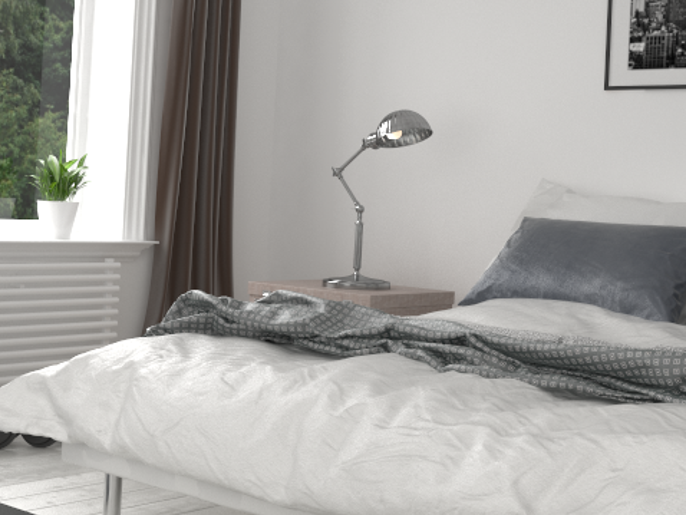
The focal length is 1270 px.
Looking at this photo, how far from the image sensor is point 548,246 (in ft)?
14.1

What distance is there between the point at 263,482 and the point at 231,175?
10.3 ft

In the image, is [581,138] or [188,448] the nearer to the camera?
[188,448]

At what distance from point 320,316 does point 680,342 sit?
1085mm

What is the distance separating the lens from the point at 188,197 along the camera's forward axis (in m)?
5.52

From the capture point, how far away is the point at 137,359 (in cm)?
315

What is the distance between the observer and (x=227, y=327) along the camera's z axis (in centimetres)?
343

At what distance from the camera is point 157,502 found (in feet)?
12.4

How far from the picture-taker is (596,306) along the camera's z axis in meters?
4.06

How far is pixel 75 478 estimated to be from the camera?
4.04 meters

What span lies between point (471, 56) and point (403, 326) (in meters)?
2.38

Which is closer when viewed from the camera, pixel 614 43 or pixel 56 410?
pixel 56 410

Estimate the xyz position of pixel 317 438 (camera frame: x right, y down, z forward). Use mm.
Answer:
(-50, 368, 2644)

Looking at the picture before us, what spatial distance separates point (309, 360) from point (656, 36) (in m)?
2.28

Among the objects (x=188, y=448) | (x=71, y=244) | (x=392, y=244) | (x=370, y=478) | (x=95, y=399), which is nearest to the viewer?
(x=370, y=478)

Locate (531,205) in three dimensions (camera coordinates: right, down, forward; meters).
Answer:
(0.72, -0.20, 4.80)

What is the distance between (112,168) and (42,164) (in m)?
0.30

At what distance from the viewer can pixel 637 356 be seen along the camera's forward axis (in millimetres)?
2629

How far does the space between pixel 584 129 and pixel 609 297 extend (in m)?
1.05

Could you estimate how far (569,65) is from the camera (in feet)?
16.2

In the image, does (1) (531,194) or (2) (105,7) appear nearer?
(1) (531,194)

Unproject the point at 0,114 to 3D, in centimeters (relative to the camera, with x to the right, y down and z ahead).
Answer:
(-142, -60, 535)

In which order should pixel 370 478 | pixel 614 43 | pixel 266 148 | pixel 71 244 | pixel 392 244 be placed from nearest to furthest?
1. pixel 370 478
2. pixel 614 43
3. pixel 71 244
4. pixel 392 244
5. pixel 266 148
